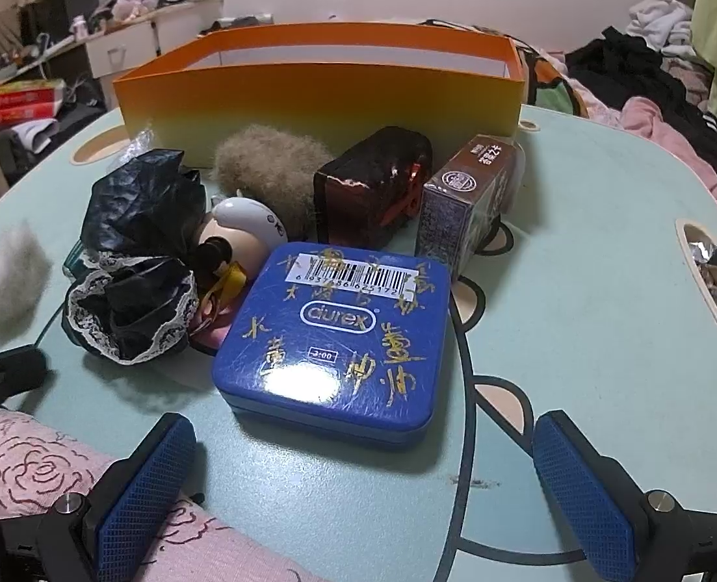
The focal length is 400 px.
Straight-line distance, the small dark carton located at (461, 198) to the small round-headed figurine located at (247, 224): 0.078 meters.
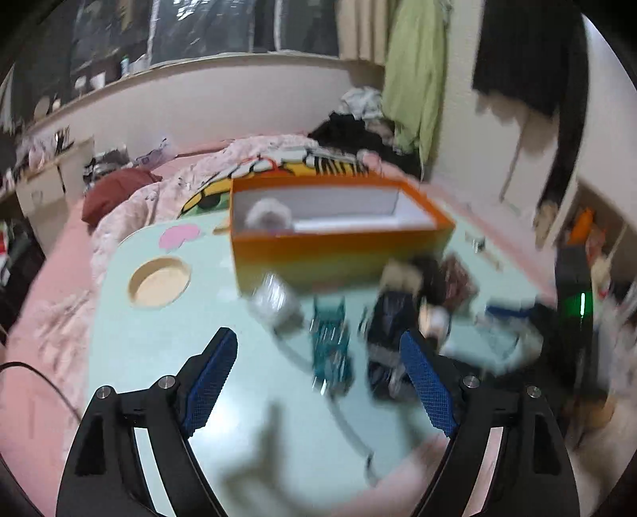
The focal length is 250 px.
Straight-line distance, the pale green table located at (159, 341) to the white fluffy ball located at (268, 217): 0.181 meters.
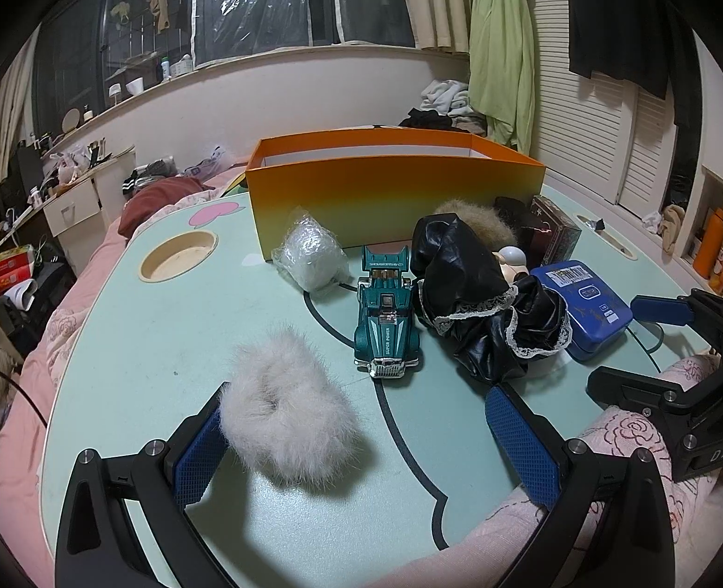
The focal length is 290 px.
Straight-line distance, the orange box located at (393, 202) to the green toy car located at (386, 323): 0.090 meters.
